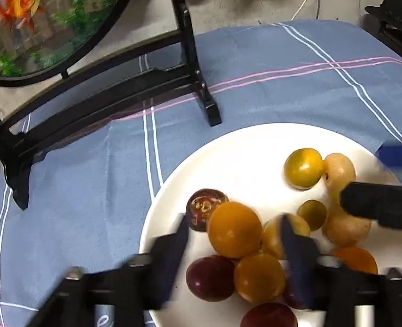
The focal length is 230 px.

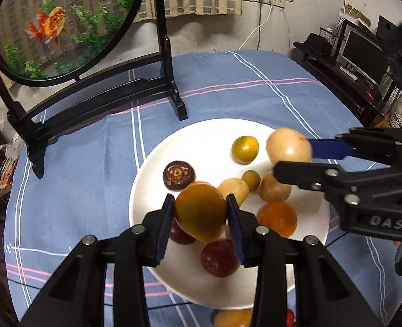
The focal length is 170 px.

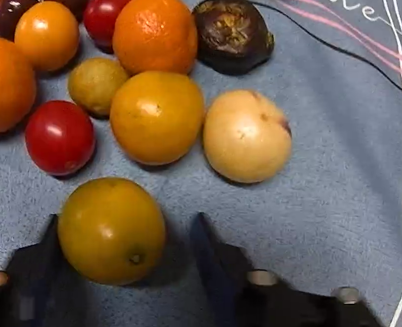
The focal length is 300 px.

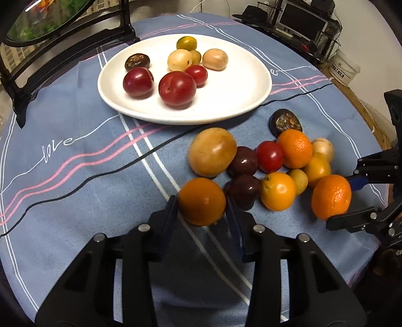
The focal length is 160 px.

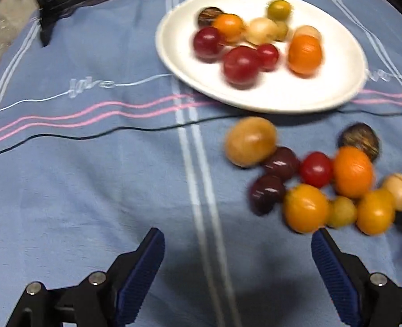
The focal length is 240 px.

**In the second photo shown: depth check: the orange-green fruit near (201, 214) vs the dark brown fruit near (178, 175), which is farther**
The dark brown fruit.

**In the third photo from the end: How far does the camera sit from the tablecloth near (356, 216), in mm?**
141 millimetres.

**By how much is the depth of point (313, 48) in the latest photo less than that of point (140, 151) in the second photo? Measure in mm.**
51 millimetres.

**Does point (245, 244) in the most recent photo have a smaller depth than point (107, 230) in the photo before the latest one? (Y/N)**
N.

